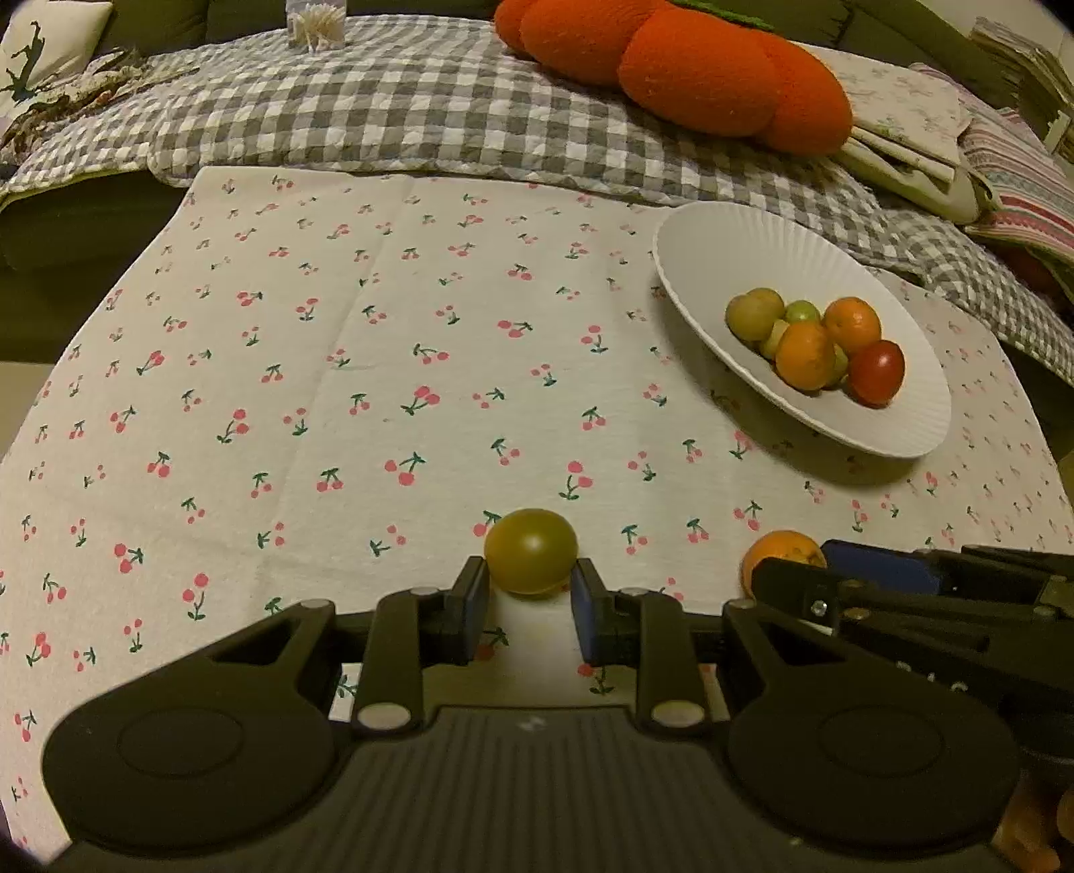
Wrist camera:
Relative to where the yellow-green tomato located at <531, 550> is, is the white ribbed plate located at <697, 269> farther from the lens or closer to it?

farther

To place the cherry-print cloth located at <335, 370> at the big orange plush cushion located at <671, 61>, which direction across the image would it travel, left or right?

right

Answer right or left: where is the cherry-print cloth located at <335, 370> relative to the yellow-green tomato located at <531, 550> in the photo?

left

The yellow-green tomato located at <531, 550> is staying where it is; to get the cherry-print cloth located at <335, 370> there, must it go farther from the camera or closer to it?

closer

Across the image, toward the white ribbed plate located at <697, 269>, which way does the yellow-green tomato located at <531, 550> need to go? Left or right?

right

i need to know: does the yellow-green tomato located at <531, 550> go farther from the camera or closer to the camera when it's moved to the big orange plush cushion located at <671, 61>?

farther

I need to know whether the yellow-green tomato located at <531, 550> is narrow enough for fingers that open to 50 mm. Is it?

yes

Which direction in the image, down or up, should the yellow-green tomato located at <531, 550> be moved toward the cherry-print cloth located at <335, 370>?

up

